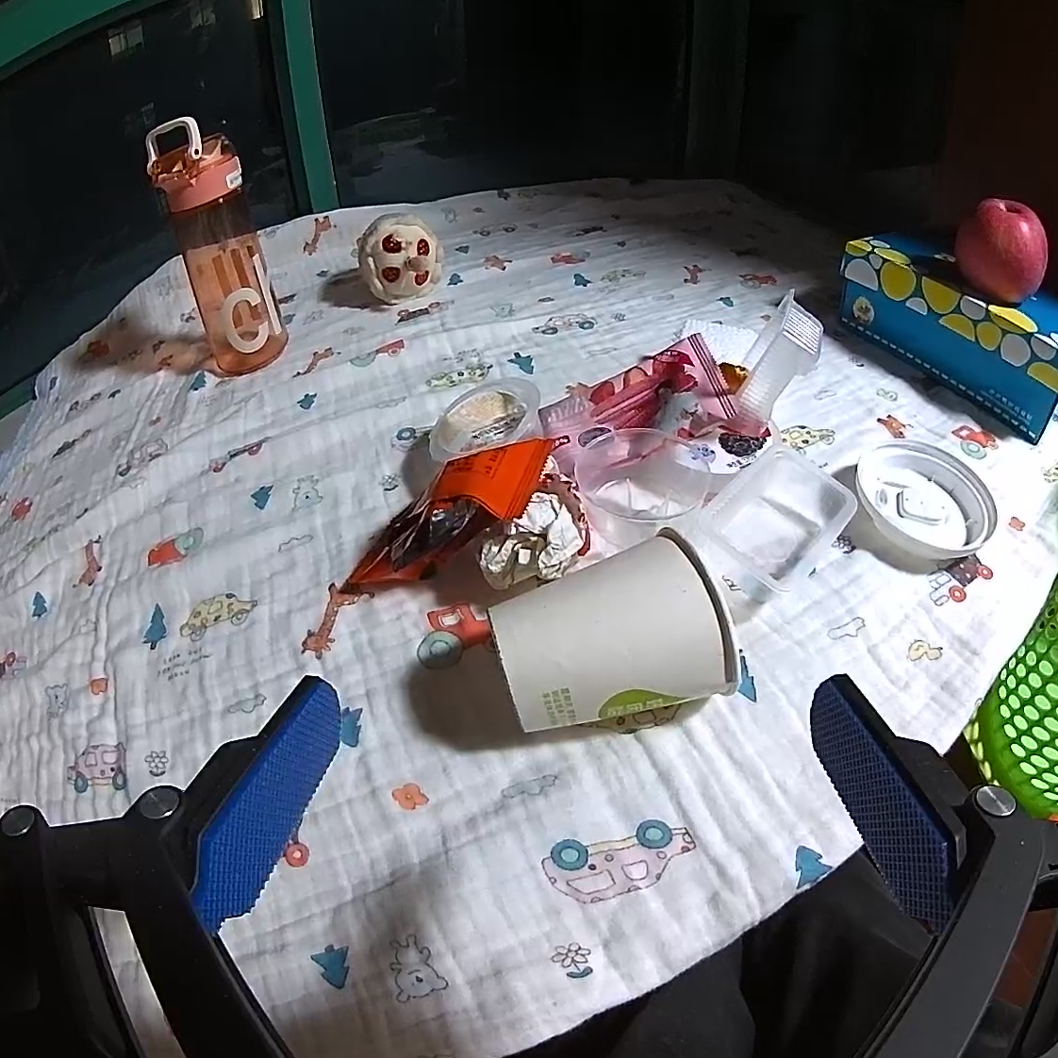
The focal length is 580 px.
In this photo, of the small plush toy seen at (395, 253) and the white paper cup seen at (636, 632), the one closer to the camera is the white paper cup.
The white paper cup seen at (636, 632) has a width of 2 in.
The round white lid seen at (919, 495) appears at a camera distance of 12 in.
